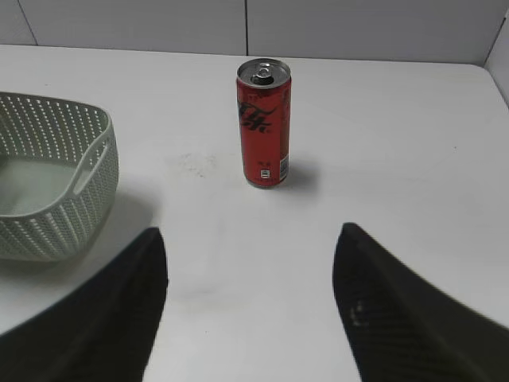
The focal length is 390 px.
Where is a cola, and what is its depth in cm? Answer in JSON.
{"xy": [262, 122], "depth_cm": 38.5}
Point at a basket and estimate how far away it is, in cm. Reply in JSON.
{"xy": [48, 207], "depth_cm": 29.7}
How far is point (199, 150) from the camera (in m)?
0.506
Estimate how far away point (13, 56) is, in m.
0.698
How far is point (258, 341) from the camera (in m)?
0.335
